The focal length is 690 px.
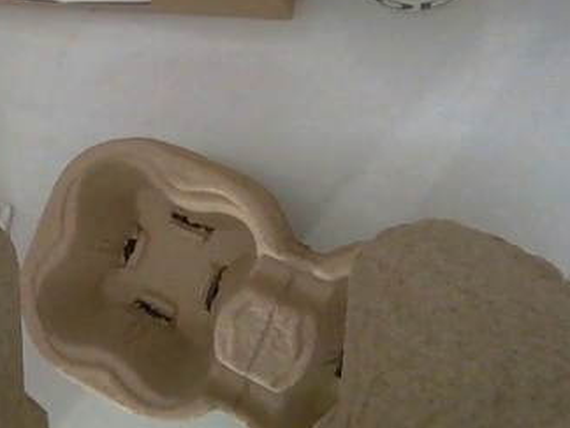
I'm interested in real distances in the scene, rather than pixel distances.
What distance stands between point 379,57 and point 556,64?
3.04 inches

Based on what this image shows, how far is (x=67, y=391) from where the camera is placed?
36.7 centimetres

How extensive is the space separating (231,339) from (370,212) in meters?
0.103

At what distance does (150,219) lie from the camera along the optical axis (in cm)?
31.5

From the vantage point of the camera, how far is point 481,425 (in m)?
0.074

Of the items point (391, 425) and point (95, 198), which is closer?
point (391, 425)

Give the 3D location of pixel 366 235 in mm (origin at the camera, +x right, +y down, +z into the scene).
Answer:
(37, 9, 341)

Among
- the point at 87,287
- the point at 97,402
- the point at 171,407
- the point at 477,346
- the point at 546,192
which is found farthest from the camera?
the point at 97,402

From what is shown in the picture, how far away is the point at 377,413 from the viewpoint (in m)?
0.085

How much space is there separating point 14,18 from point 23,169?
3.44 inches

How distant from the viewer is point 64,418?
0.368m

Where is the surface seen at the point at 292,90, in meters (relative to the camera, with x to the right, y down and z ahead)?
(0.004, -0.061, 0.344)

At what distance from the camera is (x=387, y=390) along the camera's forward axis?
0.087 m

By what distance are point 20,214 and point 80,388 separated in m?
0.099

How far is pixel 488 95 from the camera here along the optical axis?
1.084 ft

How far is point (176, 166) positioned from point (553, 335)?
8.36 inches

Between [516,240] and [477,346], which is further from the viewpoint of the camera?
[516,240]

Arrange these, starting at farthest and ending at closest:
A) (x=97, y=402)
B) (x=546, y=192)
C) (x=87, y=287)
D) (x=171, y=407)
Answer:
(x=97, y=402)
(x=546, y=192)
(x=87, y=287)
(x=171, y=407)

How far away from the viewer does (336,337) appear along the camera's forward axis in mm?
283

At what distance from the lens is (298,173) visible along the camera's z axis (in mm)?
345

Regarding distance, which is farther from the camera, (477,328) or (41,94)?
(41,94)

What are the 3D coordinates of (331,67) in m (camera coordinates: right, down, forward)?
(0.022, -0.072, 0.341)

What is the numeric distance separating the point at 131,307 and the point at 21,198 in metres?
0.105
